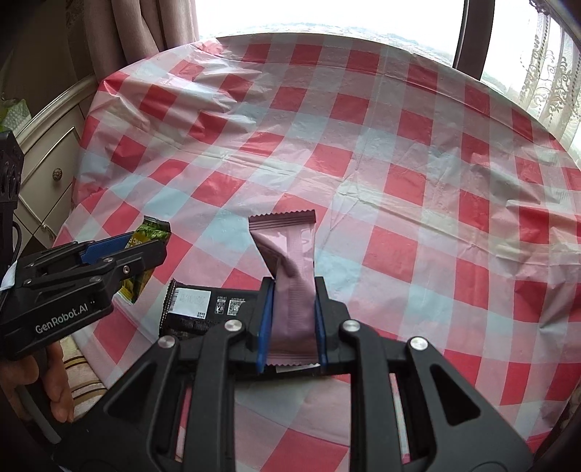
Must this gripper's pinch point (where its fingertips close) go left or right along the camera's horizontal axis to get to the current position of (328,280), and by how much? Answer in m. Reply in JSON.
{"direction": "right", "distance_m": 0.031}

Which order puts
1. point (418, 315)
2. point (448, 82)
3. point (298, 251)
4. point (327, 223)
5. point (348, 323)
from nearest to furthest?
point (348, 323) → point (298, 251) → point (418, 315) → point (327, 223) → point (448, 82)

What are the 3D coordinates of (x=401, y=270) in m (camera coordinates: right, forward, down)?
(0.108, 0.205, 0.045)

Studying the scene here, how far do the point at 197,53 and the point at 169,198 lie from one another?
0.344 metres

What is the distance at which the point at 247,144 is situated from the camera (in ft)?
1.094

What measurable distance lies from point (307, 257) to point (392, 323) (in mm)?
127

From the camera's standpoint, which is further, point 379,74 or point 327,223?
point 379,74

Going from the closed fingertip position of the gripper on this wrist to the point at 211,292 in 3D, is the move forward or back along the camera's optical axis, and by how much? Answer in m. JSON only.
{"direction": "forward", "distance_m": 0.039}

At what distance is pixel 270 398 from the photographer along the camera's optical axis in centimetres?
13.8

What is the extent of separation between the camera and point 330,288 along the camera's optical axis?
0.196 metres

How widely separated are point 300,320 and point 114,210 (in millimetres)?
326

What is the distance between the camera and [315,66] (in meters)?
0.338

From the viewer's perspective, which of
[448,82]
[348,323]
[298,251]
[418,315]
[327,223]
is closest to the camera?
[348,323]

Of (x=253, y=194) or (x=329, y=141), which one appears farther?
(x=329, y=141)

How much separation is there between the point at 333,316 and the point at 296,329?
0.065 feet

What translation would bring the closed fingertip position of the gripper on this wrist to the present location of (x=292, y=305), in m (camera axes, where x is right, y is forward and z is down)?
(-0.002, -0.031, 0.000)

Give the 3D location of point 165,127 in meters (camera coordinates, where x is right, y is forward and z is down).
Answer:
(-0.228, 0.319, -0.175)

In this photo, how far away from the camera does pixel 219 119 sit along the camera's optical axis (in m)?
0.346

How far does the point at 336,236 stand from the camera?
0.230 meters

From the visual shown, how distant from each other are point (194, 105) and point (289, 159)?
212mm

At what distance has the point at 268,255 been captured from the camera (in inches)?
4.64

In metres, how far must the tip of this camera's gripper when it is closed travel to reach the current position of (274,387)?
0.095

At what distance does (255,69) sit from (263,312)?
0.459m

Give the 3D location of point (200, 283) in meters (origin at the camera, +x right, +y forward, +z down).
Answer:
(-0.090, 0.199, 0.056)

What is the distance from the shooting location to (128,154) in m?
0.299

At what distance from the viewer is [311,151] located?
0.312 meters

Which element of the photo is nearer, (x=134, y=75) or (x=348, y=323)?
(x=348, y=323)
